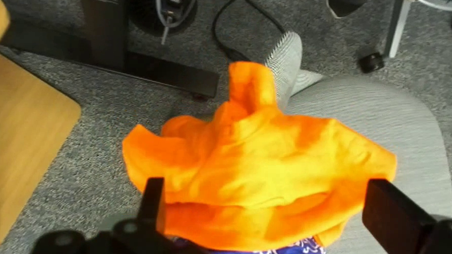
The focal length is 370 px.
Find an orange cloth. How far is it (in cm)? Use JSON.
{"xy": [268, 171], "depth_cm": 27.6}
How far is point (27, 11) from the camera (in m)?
1.063
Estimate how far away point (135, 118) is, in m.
1.088
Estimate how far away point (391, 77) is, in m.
1.268
